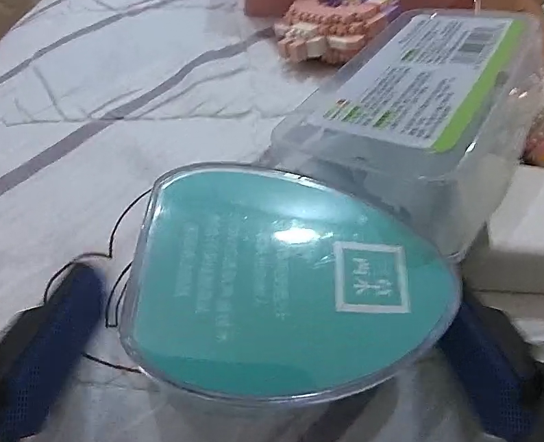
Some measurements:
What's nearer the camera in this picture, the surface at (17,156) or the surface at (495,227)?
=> the surface at (495,227)
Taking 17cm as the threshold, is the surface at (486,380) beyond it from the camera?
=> no
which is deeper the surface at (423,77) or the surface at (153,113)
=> the surface at (153,113)
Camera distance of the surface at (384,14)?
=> 16.6cm
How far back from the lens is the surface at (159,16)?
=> 20.2cm
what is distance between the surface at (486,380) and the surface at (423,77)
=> 8.0cm
